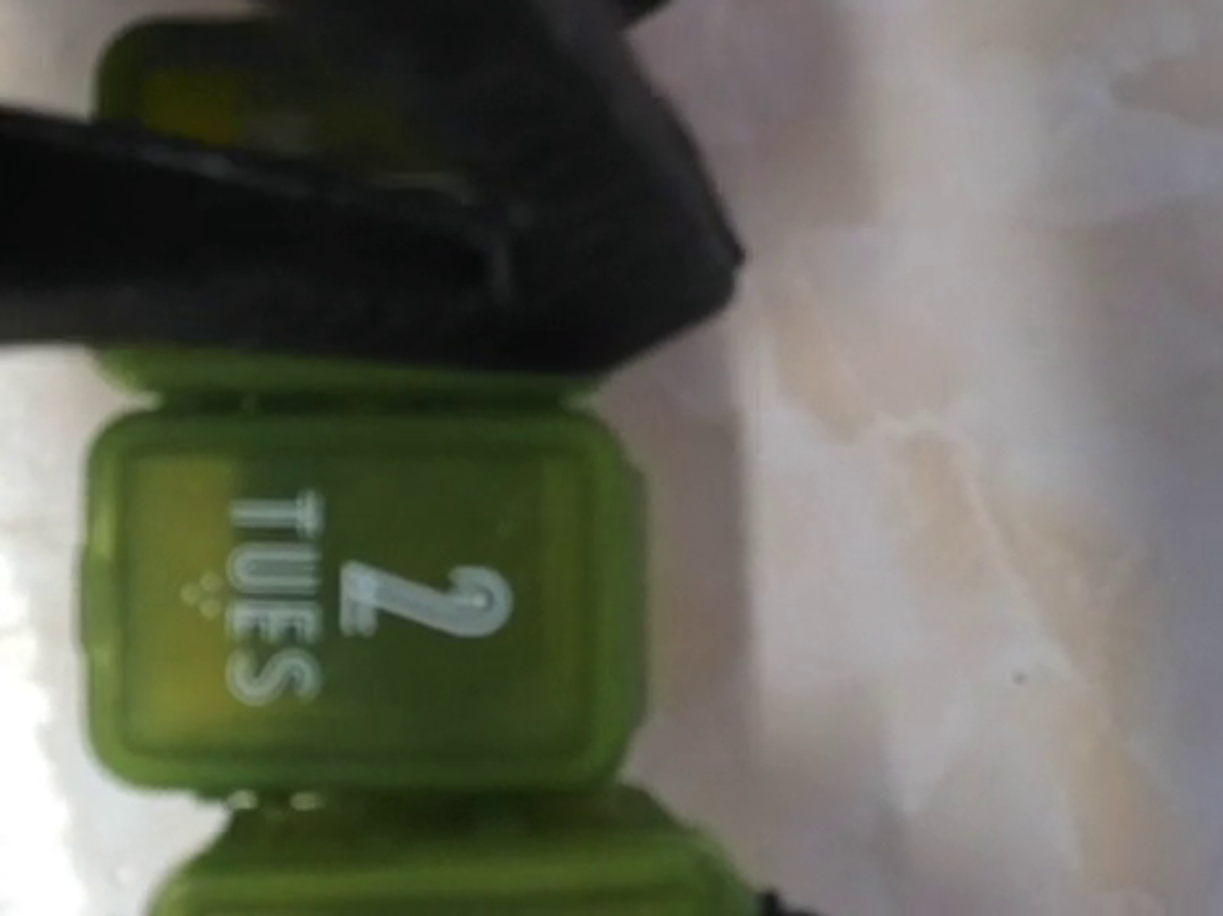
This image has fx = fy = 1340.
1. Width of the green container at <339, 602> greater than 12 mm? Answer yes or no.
yes
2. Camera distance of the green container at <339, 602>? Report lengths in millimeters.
Its depth is about 96 mm.
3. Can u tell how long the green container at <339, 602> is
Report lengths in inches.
I'd guess 1.7 in.
